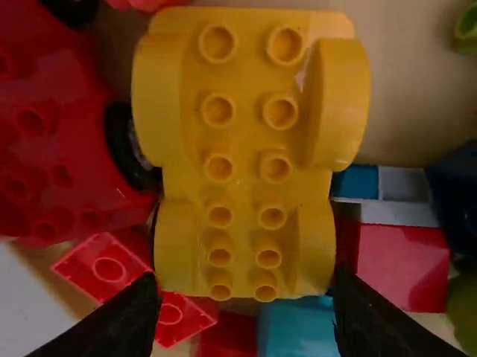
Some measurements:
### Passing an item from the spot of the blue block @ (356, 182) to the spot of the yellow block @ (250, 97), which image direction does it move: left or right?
left

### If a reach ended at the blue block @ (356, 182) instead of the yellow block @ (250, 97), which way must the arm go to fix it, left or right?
left

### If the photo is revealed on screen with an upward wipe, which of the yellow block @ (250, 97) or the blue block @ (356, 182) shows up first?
the blue block

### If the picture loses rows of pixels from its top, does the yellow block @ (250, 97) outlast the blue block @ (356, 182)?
no

